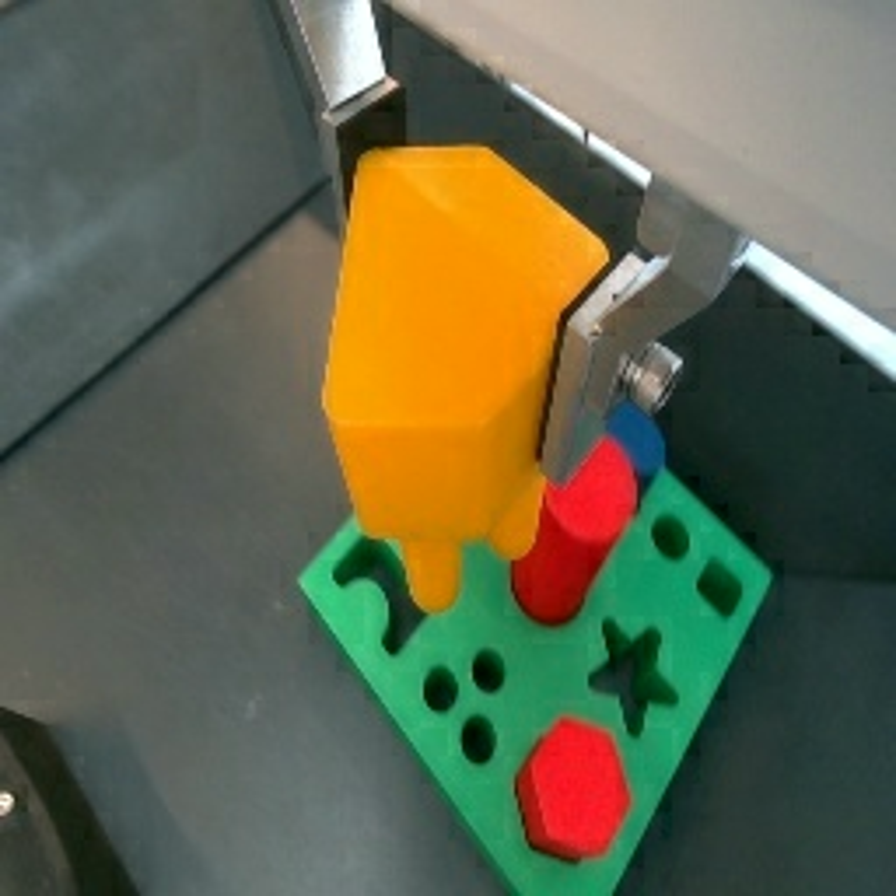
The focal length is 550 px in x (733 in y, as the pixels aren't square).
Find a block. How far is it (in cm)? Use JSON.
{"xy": [460, 274], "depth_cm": 11.9}
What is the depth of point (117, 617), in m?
0.40
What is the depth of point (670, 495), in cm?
39.3
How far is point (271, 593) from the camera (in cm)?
40.7
